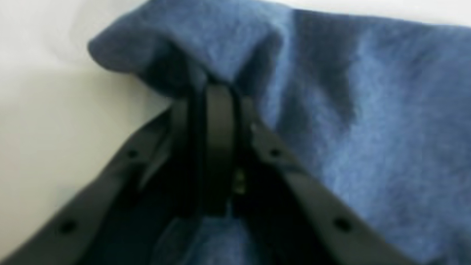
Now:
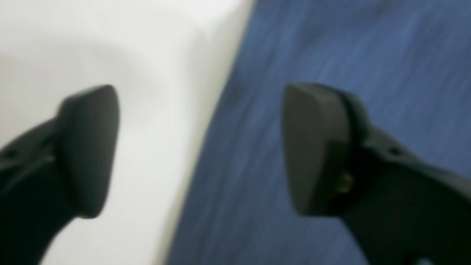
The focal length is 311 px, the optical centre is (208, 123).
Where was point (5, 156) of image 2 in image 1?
on the gripper
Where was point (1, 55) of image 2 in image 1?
out of view
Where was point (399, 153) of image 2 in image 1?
on the gripper
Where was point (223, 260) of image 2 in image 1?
out of view
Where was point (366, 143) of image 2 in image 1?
on the gripper
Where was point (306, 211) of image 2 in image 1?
on the gripper
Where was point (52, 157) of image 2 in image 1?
on the gripper
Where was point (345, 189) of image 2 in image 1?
on the gripper
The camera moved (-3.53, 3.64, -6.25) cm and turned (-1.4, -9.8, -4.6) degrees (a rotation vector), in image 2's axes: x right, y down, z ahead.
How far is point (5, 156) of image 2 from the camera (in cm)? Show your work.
In image 1: it moves with the camera, so can't triangulate
Estimated depth ≈ 7.3 cm
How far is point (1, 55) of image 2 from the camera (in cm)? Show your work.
In image 1: out of view, so can't triangulate
Estimated depth ≈ 17.8 cm
